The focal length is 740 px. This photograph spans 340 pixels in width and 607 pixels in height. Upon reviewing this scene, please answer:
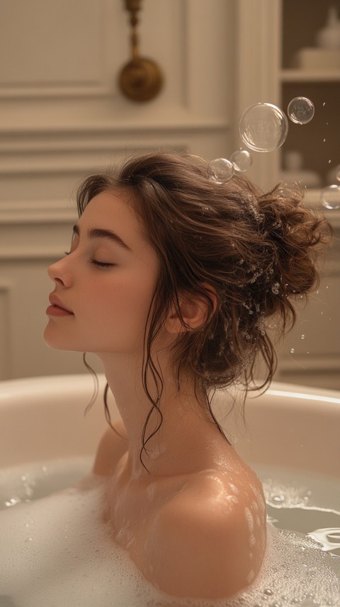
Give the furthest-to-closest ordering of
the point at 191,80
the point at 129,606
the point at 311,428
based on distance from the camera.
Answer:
1. the point at 191,80
2. the point at 311,428
3. the point at 129,606

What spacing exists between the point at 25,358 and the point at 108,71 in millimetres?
1045

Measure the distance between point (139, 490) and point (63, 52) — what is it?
1.82 m

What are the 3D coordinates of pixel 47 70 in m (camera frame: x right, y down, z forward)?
(-0.42, -0.80, 2.53)

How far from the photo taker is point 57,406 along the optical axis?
168 centimetres

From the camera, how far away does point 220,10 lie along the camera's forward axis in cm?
253

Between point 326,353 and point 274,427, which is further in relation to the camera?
point 326,353

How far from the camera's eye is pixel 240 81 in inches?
99.2

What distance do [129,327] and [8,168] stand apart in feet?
5.45

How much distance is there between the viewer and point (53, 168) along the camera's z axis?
2.58m

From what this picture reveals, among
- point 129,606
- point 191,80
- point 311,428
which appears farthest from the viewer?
point 191,80

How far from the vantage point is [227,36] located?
2559 mm

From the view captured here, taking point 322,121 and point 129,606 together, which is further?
point 322,121

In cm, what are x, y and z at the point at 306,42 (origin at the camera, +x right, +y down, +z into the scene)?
(51, -98, 277)

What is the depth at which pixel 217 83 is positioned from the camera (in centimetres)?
258

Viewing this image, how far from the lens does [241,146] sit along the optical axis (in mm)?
2590

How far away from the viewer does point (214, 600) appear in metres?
0.93

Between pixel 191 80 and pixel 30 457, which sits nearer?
pixel 30 457

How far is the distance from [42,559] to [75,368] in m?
1.46

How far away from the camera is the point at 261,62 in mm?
2521

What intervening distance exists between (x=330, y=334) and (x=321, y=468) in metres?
1.21

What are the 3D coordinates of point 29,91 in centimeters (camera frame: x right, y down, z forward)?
(-48, -73, 253)

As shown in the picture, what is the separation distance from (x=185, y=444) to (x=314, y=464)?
1.86 feet
